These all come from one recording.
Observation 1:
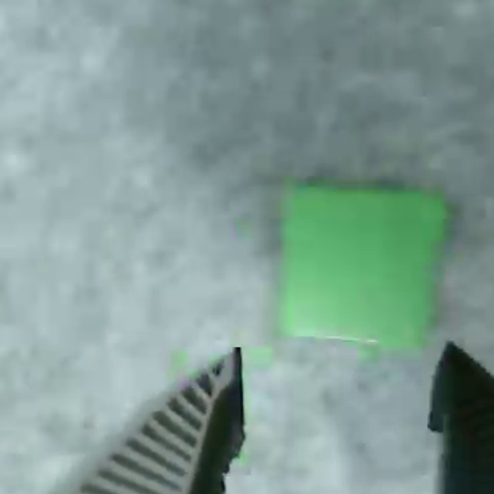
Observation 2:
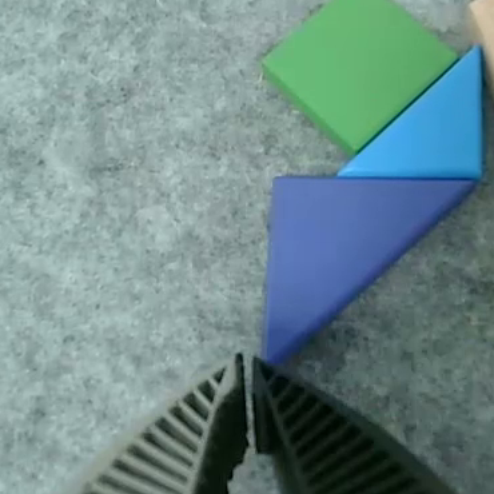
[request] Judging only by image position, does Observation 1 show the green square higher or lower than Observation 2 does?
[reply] Lower.
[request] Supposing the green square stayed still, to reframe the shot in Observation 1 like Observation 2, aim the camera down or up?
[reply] Down.
